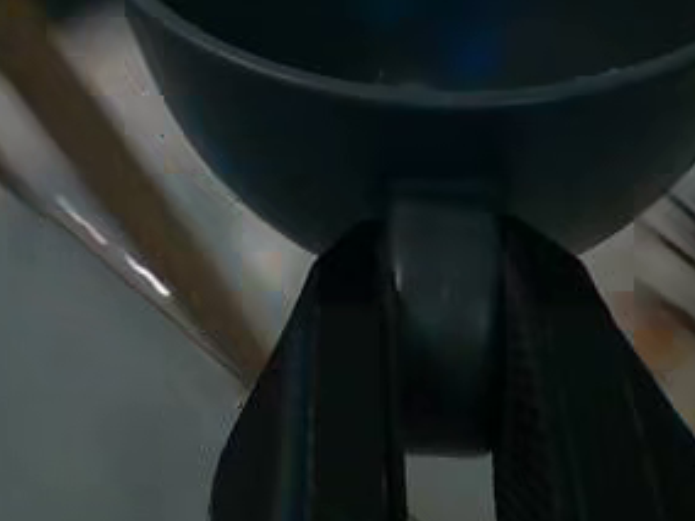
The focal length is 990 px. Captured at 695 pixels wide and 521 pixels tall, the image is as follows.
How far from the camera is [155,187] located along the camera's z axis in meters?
0.697

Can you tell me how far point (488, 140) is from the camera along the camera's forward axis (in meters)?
0.099

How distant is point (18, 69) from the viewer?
1.949 ft

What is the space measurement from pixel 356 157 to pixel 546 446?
0.040 meters

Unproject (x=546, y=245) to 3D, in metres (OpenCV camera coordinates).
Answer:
(0.019, -0.002, 0.097)

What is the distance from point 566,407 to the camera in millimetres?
76

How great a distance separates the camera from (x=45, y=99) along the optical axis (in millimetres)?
614

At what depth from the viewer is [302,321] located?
9.0 centimetres

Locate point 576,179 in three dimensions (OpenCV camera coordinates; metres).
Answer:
(0.025, -0.009, 0.108)

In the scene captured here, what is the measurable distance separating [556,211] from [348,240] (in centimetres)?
2.8

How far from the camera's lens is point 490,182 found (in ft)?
0.339

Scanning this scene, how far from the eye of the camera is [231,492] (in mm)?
77

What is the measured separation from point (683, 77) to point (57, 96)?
0.566 metres

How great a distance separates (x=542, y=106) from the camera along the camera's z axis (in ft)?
0.318

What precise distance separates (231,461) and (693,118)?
6.5cm

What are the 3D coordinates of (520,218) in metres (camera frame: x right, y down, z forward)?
(0.018, -0.005, 0.103)
